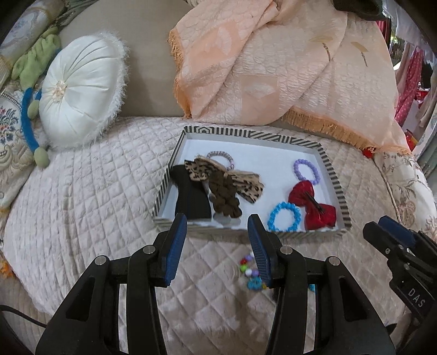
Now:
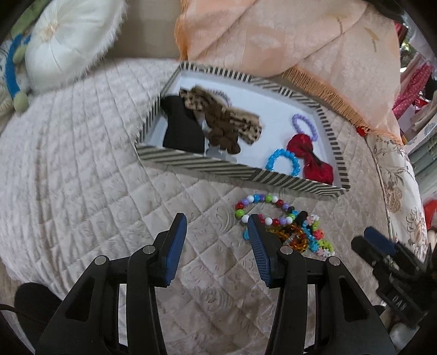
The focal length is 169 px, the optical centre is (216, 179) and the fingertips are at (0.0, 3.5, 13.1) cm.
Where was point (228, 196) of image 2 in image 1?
[234, 253]
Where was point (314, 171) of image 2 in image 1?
[315, 218]
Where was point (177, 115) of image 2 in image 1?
[184, 186]
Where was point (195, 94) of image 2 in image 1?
[198, 164]
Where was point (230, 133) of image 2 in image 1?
[231, 200]
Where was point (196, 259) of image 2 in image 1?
[207, 306]
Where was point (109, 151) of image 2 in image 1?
[131, 218]
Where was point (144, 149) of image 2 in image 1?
[160, 221]
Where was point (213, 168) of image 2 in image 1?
[219, 232]
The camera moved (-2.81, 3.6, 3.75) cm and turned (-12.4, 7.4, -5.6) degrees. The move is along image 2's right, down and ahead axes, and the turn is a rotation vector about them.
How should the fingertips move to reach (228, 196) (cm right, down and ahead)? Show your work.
Match in image 1: (234, 253)
Lens distortion: small
Corrected for the turn = (234, 253) rotated by (12.4, -7.4, 5.6) degrees = (207, 213)
Shift in x = 207 - 228 = -21 px
Pixels from centre = 207 - 216 = -9 px
Depth = (focal length · move right - pixels from centre · move ahead) / shift = (169 · (-2.81) - (-9) · 3.75) / (-21) = (-474.89 - (-33.75)) / (-21) = -441.14 / (-21) = 21.0 cm
Right of the camera = (x - centre x) · depth / focal length = (228 - 216) · 21.0 / 169 = 1.5 cm
Down from the camera = (y - centre y) · depth / focal length = (196 - 179) · 21.0 / 169 = 2.1 cm
From the fingertips = (right, down, depth) - fingertips = (1.5, 2.1, 21.0) - (0.0, 3.5, 13.1) = (1.5, -1.4, 7.9) cm
Between the fingers? no
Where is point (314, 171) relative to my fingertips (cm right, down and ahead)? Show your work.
Match in image 1: (315, 218)
Lens distortion: noticeable, but triangulation still works here
Corrected for the turn = (315, 218) rotated by (12.4, -7.4, 5.6) degrees = (283, 187)
Shift in x = 283 - 314 = -31 px
Pixels from centre = 283 - 216 = 67 px
Depth = (focal length · move right - pixels from centre · move ahead) / shift = (169 · (-2.81) - 67 · 3.75) / (-31) = (-474.89 - 251.25) / (-31) = -726.14 / (-31) = 23.4 cm
Right of the camera ≈ 15.5 cm
Down from the camera ≈ -1.3 cm
From the fingertips = (right, down, depth) - fingertips = (15.5, -1.3, 23.4) - (0.0, 3.5, 13.1) = (15.5, -4.8, 10.3) cm
Between the fingers? no
